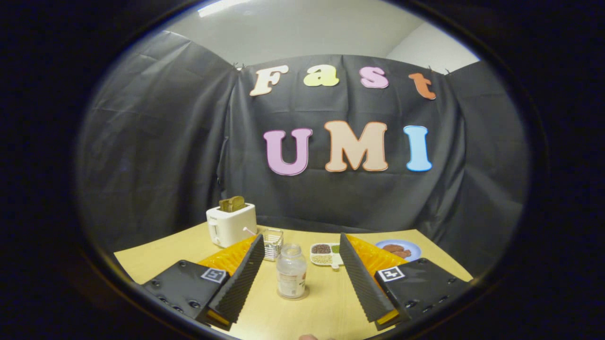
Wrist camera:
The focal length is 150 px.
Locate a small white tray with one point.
(326, 253)

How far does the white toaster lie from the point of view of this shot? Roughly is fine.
47 cm

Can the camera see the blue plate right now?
Yes

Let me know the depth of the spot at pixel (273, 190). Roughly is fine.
94 cm

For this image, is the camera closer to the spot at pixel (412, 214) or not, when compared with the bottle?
No

